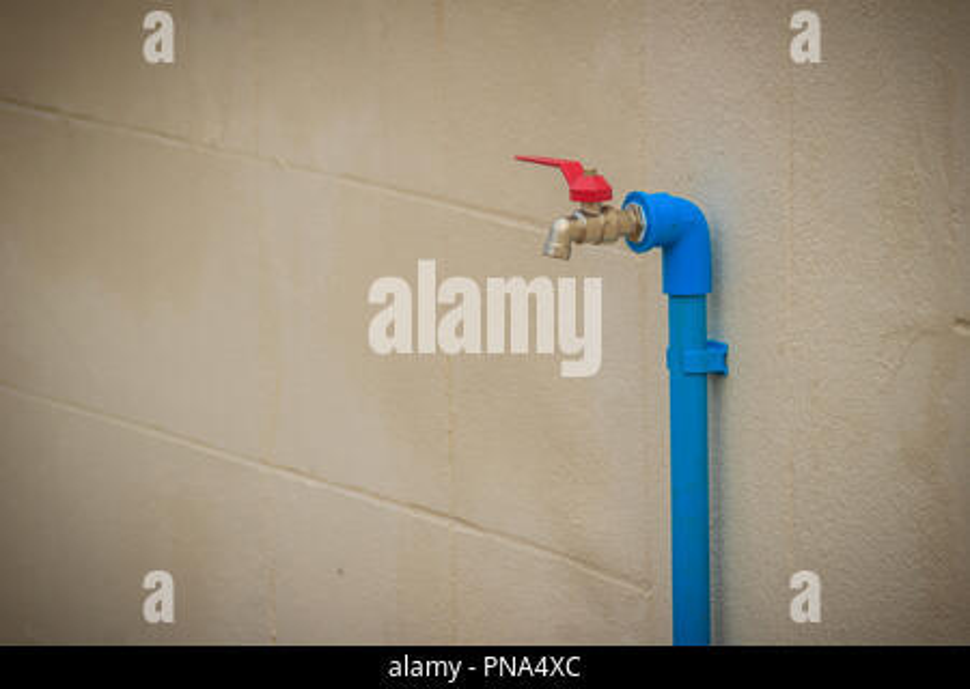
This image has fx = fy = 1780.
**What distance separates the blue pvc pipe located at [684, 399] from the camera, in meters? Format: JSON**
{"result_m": 1.033}

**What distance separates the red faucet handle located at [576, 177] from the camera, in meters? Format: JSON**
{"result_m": 0.998}

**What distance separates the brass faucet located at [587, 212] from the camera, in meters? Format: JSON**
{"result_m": 0.985}

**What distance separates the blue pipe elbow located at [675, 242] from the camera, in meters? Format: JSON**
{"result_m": 1.013}

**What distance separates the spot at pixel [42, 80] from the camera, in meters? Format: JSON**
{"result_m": 1.385}

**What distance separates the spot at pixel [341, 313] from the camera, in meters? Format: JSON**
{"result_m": 1.253}

